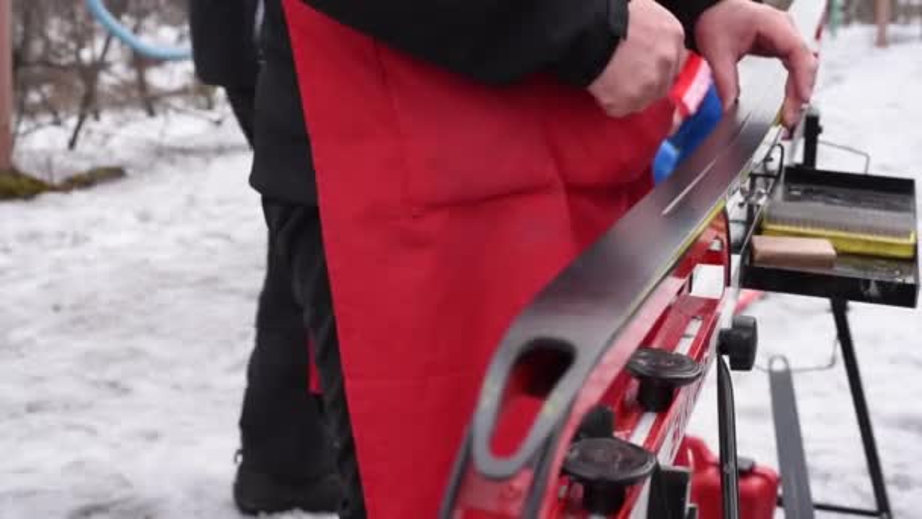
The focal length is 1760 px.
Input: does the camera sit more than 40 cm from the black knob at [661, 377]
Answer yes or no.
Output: yes
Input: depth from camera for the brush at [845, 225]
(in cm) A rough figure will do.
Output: 152 cm
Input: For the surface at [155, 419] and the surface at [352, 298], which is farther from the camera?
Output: the surface at [155, 419]
